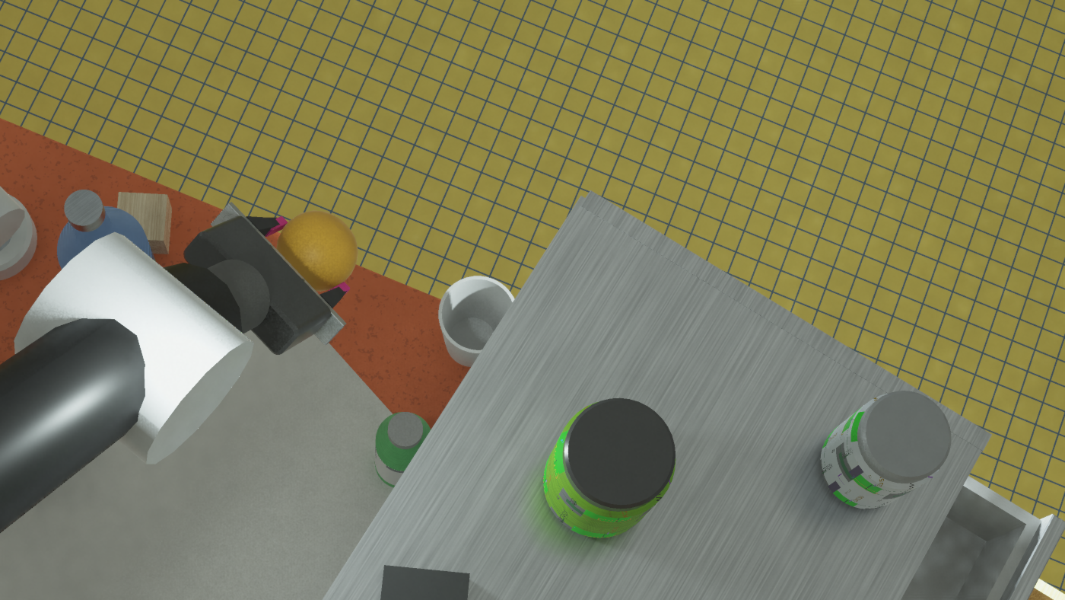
Input: Which one is closer to the lens, the point at [213, 330] or the cup @ [472, 315], in this image?
Output: point at [213, 330]
Input: Check if the jar @ [609, 467] is closer to camera than the block @ [150, 217]. True or false?
Output: true
Input: how far away is the point at [75, 292] from the camera in this shot
Answer in m.
Output: 1.17
Input: Determine whether the point at [153, 208] is positioned at a distance of less than 0.78 m from the camera. True or false?
Output: false
Input: How far away does the bottle @ [398, 445] sit from the point where this was shot, in m?
Output: 1.62
Input: Please report the distance between the lens and the point at [179, 250]. Answer in m.
Output: 1.81
Input: What depth would a depth sensor at the camera report for the point at [160, 132], in m?
Output: 2.78
